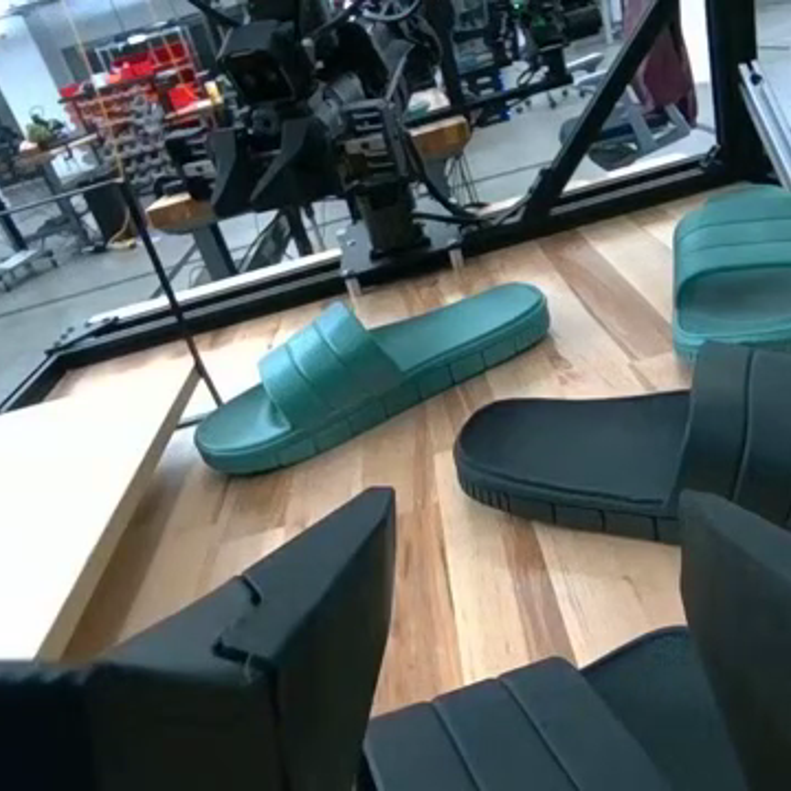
[request] Edge to edge, how wide is the ribbed strap near (330, 370), in centimeters?
[reply] 7.2
[request] Depth to the ribbed strap near (330, 370), please. Report lengths in centimeters.
[reply] 45.1
[request] Looking at this photo, what's the depth of the black strap near (774, 447), in centimeters?
[reply] 28.6
